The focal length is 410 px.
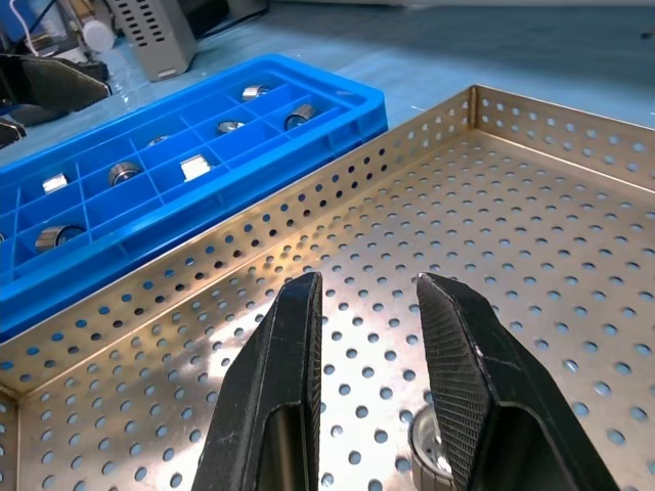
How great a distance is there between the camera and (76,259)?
250 millimetres

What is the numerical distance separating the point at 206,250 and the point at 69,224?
0.149m

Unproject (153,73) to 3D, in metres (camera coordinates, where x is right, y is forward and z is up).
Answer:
(-0.303, 0.708, 0.313)

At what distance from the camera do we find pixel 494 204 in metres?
0.271

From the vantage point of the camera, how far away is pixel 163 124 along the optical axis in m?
0.440

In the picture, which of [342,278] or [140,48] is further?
[140,48]

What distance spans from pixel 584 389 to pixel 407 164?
0.204 metres

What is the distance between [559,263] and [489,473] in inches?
7.61

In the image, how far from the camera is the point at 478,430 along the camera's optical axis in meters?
0.064

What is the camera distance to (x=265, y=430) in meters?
0.056

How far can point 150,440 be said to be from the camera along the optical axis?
0.680ft

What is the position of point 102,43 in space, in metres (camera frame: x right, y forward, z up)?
(-0.533, 0.958, 0.497)

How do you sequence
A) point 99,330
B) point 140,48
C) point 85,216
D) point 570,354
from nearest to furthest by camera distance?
point 570,354 → point 99,330 → point 85,216 → point 140,48

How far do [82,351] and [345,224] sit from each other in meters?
0.193

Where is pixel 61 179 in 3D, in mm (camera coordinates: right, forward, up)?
(-259, 394, 69)

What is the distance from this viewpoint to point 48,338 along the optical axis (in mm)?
239

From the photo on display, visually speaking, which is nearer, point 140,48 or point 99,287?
point 99,287

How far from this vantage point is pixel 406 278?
0.801 ft

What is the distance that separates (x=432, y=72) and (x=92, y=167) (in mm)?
382

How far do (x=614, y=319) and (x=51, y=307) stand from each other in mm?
315

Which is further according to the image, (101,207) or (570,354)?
(101,207)

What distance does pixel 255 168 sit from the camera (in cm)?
28.1

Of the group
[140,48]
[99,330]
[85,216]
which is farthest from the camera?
[140,48]
